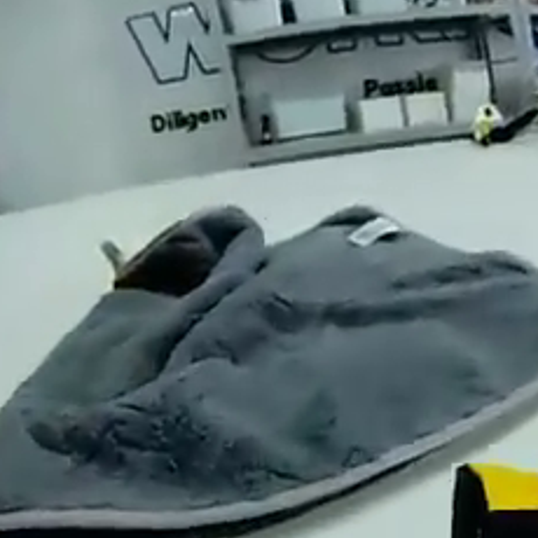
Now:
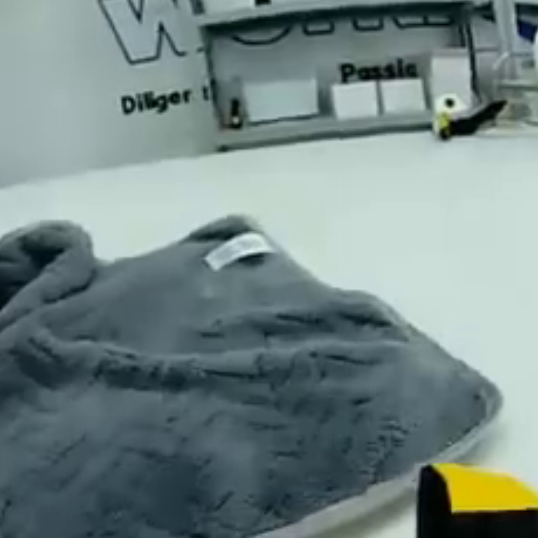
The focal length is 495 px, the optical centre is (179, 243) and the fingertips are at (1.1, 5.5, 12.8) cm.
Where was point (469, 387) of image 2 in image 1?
out of view
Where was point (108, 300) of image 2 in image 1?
[305, 266]
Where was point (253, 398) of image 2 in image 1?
[463, 320]
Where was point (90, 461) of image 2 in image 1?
[366, 374]
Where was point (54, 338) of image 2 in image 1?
[285, 292]
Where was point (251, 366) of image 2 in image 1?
[455, 297]
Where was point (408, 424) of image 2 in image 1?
out of view
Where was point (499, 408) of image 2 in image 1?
out of view
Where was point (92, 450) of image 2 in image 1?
[362, 367]
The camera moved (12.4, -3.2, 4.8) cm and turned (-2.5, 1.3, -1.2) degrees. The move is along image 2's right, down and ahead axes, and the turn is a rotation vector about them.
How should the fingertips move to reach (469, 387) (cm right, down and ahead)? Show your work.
Match in image 1: out of view, so can't triangulate
Estimated depth ≈ 17.6 cm
Right of the camera ≈ 12.2 cm
Down from the camera ≈ 6.1 cm
Offset = (right, down, depth) − fingertips = (12.2, 6.1, 17.6) − (1.1, 5.5, 12.8) = (11.1, 0.6, 4.8) cm
Between the fingers? no
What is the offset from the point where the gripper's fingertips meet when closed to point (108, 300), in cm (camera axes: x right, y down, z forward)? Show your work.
Match in image 1: (305, 266)
Lens distortion: small
Without the rotation = (305, 266) rotated by (2.5, -1.3, 1.2) degrees = (293, 247)
Shift in x = 293 − 108 = 185 px
Pixels from centre = 293 − 179 = 114 px
Depth = (focal length × move right − pixels from centre × move ahead) ÷ shift = (495 × 12.4 − 114 × 4.8) ÷ 185 = (6138 − 547.2) ÷ 185 = 5590.8 ÷ 185 = 30.2 cm
Right of the camera = (x − centre x) × depth ÷ focal length = (108 − 179) × 30.2 ÷ 495 = -4.3 cm
Down from the camera = (y − centre y) × depth ÷ focal length = (300 − 243) × 30.2 ÷ 495 = 3.5 cm
Offset = (right, down, depth) − fingertips = (-4.3, 3.5, 30.2) − (1.1, 5.5, 12.8) = (-5.4, -2.0, 17.4) cm
Between the fingers? no
